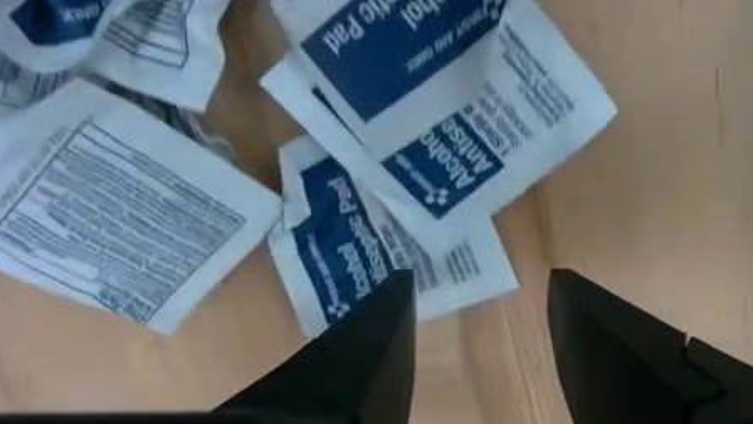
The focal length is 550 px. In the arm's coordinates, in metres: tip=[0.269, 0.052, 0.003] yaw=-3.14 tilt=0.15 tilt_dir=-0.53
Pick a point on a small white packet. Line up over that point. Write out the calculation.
Small white packet: pixel (84, 201)
Where the gripper would land: (499, 276)
Offset right in the picture ≈ -0.080 m
Offset up in the picture ≈ 0.019 m
Picture right, in the arm's axes = (cos(yaw), sin(yaw)) = (cos(-3.14), sin(-3.14)) = (-1.000, -0.002)
Picture up, in the arm's axes = (-sin(yaw), cos(yaw)) = (0.002, -1.000)
Move = offset right × picture right + offset up × picture up = -0.080 × (-1.000, -0.002) + 0.019 × (0.002, -1.000) = (0.080, -0.019) m
Target = tip + move = (0.269, 0.052) + (0.080, -0.019) = (0.349, 0.033) m
Length of the move = √(0.080² + (-0.019)²) = 0.082 m
Lined up to begin with (within 0.02 m)? 0.082 ≥ 0.02, so no
